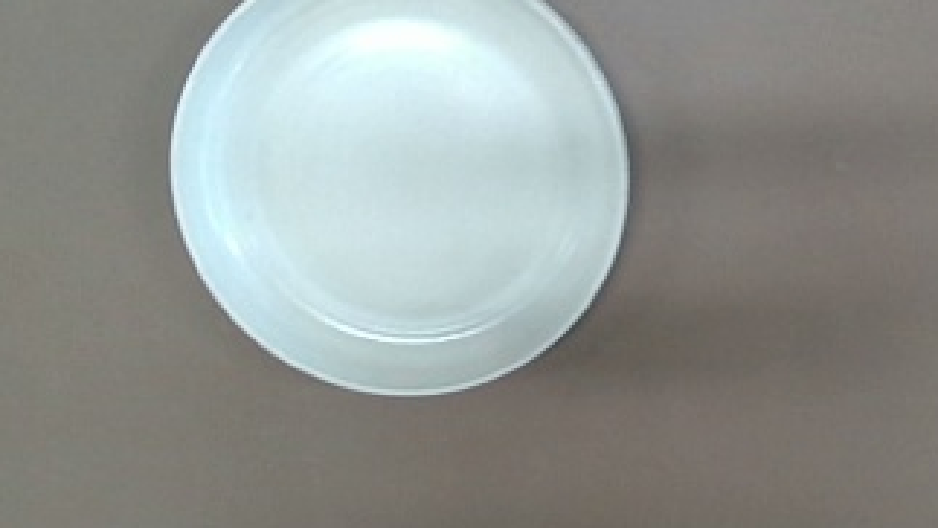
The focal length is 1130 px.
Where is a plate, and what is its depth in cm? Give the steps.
Position in the image: (402, 152)
Edges: (172, 171), (628, 171)
Apparent span = 628 - 172 = 456 px
Actual span ~ 19.8 cm
Depth = focal length * actual span / apparent span = 1130 * 19.8 / 456 = 49.1 cm
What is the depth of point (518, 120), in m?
0.50
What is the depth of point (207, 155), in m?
0.49
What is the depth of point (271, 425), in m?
0.54
